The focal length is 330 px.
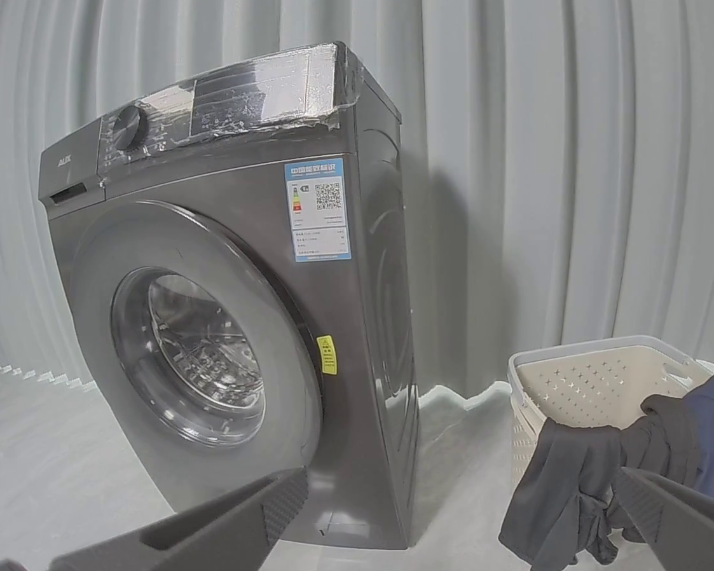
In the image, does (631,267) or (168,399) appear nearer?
(168,399)

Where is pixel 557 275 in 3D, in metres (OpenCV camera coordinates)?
(0.552, -0.034, 0.808)

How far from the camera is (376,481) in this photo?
488 mm

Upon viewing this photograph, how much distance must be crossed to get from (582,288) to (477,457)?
1.933 ft

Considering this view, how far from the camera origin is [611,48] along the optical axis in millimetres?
597

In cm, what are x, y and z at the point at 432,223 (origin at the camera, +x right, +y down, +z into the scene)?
(20.9, -17.8, 92.2)

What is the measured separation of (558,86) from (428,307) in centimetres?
71.8

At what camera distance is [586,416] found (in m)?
0.615

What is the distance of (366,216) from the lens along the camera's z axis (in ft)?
1.342

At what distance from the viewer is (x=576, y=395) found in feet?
1.967

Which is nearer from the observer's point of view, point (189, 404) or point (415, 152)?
point (189, 404)

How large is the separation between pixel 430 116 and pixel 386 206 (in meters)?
0.468

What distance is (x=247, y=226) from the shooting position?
0.401 metres

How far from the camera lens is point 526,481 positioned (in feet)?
1.324

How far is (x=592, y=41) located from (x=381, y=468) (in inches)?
44.90

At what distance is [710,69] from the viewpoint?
51.7cm

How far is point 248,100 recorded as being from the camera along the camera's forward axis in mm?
352

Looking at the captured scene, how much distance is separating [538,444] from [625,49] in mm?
1002

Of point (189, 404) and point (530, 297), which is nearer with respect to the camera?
point (189, 404)

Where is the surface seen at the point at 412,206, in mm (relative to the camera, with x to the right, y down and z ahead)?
(143, -213, 880)

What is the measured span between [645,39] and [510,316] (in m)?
0.965
